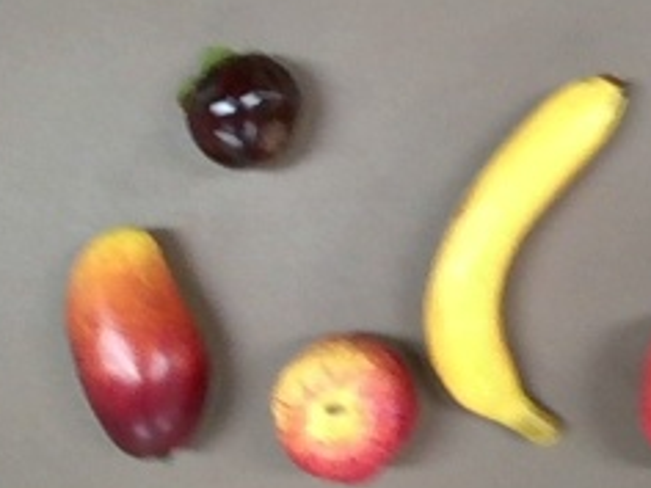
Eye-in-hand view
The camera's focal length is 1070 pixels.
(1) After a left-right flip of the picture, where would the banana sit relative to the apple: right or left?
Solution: left
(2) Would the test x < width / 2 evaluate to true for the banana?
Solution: no
